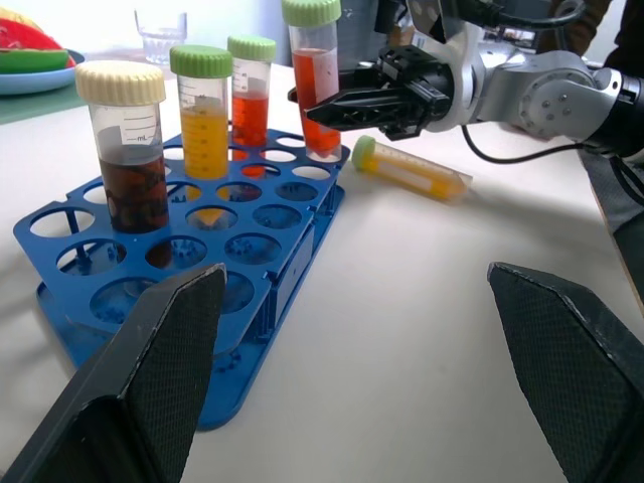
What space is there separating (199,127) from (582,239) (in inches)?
13.33

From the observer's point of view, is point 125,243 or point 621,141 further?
point 621,141

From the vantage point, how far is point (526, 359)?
8.4cm

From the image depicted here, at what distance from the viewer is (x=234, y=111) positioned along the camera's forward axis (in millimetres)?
318

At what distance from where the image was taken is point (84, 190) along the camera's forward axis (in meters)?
0.225

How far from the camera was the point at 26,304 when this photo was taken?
0.690 ft

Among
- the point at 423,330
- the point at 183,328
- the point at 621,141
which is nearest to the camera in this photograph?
the point at 183,328

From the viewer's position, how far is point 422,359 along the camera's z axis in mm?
216

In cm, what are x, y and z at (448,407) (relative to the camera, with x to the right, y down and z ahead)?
(6.1, 8.1, 19.3)

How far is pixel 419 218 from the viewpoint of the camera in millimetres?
349

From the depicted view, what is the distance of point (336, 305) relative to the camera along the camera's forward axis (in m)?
0.244

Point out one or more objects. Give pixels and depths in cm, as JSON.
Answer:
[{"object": "dark brown tube", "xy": [126, 150], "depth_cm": 18.4}, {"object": "yellow tube", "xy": [204, 126], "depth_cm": 24.9}]

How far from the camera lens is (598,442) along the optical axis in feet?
0.205

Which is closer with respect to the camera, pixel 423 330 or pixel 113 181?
pixel 113 181

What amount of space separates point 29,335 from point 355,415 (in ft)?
0.544

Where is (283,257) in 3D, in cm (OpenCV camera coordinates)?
(-2.0, 0.8, 19.9)

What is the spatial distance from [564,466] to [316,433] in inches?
4.74

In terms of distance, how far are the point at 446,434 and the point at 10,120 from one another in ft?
1.643
